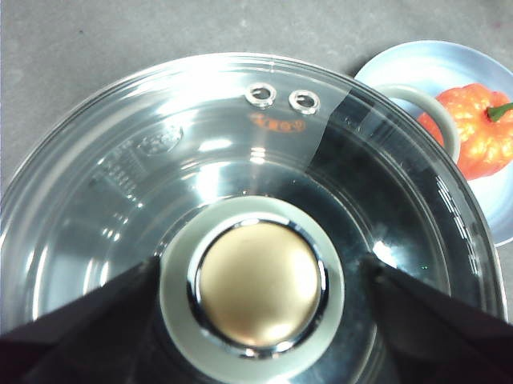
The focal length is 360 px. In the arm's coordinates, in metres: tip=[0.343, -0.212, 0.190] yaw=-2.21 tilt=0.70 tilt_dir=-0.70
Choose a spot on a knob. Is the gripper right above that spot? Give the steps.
Knob: at (261, 286)
Spot straight below the gripper: (262, 265)
Gap right in the image ≈ -0.001 m
Gap up in the image ≈ -0.008 m
Image right, in the arm's axes = (cos(yaw), sin(yaw)) = (cos(-2.21), sin(-2.21)) = (-0.597, -0.803)
Image up, in the arm's axes = (-sin(yaw), cos(yaw)) = (0.803, -0.597)
Move = gap right × image right + gap up × image up = -0.001 × (-0.597, -0.803) + (-0.008) × (0.803, -0.597) = (-0.006, 0.006) m
New position = tip + move = (0.343, -0.212) + (-0.006, 0.006) = (0.337, -0.206) m
Distance to move = √((-0.006)² + 0.006²) = 0.008 m
Lined up (within 0.02 m)? 0.008 < 0.02, so yes
